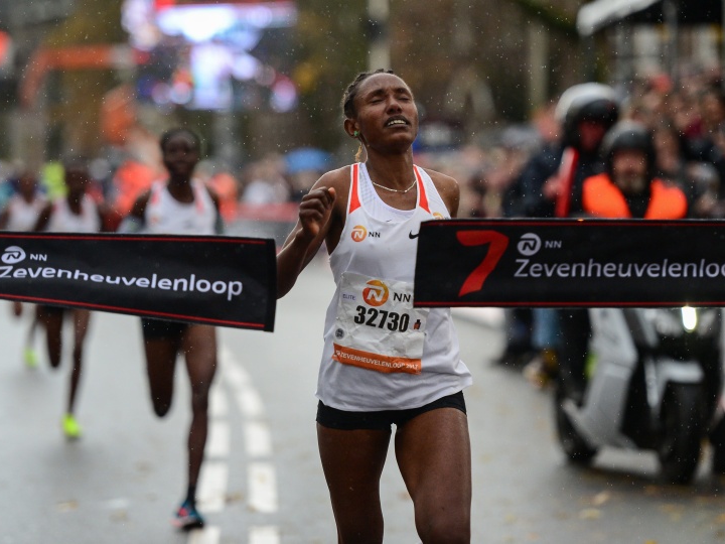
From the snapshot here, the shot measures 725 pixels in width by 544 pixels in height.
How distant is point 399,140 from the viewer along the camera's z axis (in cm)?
911

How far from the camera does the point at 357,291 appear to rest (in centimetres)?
902

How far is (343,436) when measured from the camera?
29.5 feet

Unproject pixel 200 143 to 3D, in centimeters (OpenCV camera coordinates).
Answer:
(-92, -73, 1612)

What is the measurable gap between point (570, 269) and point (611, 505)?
4.94 meters

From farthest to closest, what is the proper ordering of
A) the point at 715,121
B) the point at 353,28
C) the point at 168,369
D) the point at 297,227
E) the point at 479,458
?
the point at 353,28
the point at 715,121
the point at 479,458
the point at 168,369
the point at 297,227

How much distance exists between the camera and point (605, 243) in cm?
1013

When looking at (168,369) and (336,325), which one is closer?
(336,325)

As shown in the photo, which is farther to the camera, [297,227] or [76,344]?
[76,344]

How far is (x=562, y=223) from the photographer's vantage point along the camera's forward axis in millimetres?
10053

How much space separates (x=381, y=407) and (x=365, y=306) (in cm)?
33

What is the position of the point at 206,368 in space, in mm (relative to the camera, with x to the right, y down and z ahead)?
(-813, 502, 14818)

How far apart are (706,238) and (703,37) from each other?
1176 inches

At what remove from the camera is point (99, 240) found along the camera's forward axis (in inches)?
406

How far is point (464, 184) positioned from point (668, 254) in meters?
31.2

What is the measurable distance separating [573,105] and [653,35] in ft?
67.3

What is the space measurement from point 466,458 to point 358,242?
0.76 meters

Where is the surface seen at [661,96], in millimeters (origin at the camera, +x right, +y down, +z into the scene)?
(2994, -1762, 28380)

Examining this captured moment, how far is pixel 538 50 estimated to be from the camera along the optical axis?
6794 centimetres

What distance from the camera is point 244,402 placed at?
23549 mm

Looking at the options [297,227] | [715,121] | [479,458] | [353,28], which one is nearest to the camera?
[297,227]

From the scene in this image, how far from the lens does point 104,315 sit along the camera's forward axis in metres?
43.9

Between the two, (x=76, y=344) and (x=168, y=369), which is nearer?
(x=168, y=369)
